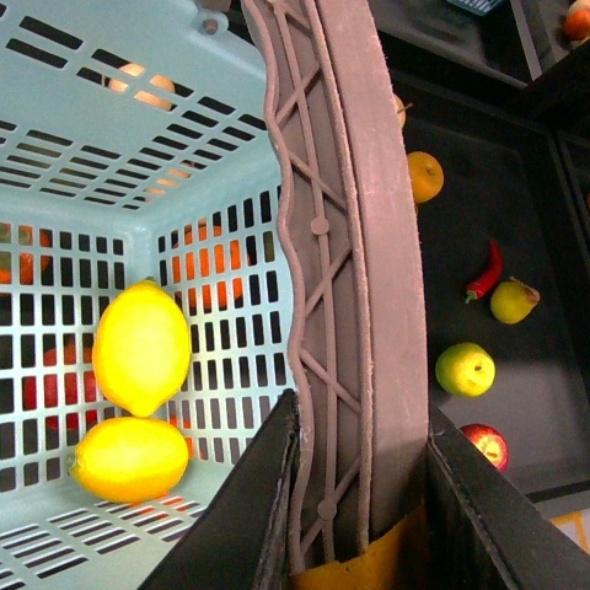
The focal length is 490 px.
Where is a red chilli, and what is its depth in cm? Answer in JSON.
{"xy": [477, 288], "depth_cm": 81.9}
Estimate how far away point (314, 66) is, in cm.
8.7
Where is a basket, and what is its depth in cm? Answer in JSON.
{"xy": [81, 172], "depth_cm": 30.2}
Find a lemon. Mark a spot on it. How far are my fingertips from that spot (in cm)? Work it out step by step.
Where the fingertips would meet: pixel (351, 403), depth ≈ 10.2 cm
Lemon: pixel (141, 344), depth ≈ 30.7 cm
Forward = object depth - fingertip depth = 30.7 - 10.2 = 20.5 cm
Right of the fingertips ≈ -11.3 cm
Down from the fingertips ≈ 0.7 cm
Total distance = √(forward² + right² + down²) = √(20.5² + (-11.3)² + 0.7²) = 23.4 cm
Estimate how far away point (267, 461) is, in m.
0.076
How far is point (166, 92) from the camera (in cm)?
22.9
